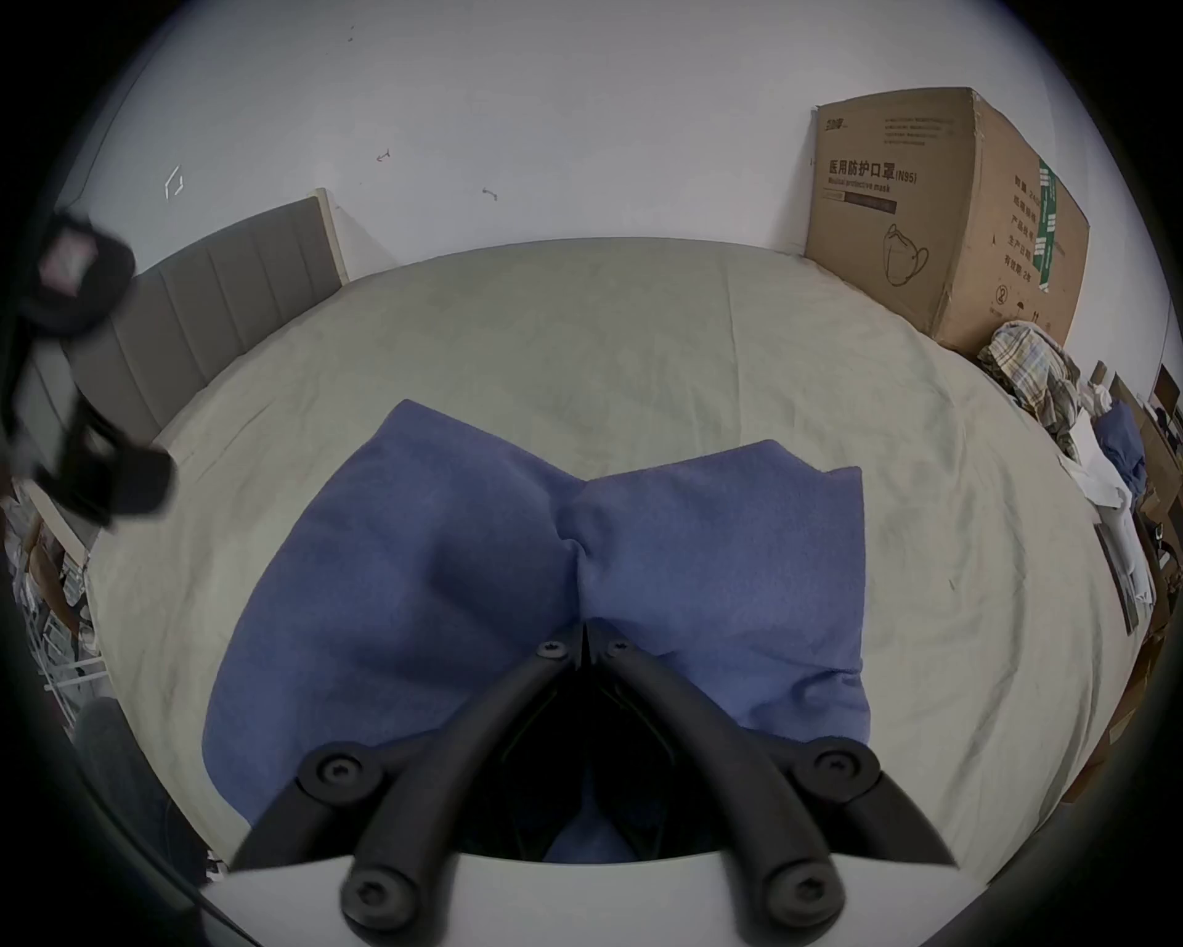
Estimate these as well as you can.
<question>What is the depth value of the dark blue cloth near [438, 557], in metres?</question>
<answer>0.131 m</answer>
